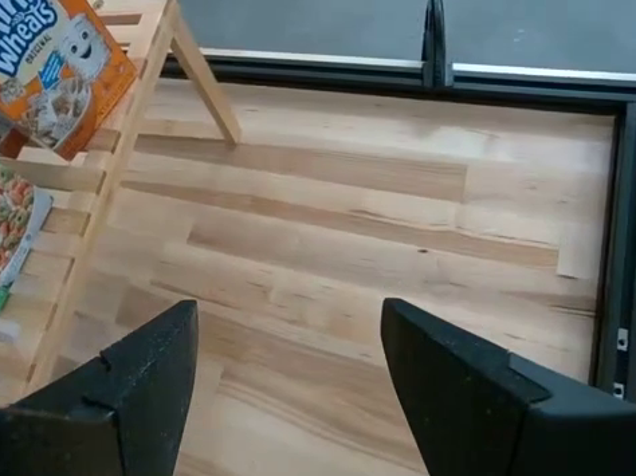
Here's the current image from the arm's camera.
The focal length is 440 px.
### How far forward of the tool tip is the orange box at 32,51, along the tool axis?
Approximately 13.6 centimetres.

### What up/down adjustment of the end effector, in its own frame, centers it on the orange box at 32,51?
Go 6.9 centimetres up.

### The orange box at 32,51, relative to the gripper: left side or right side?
My answer: left.

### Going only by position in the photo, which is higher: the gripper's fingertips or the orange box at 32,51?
In the photo, the orange box at 32,51 appears higher than the gripper's fingertips.

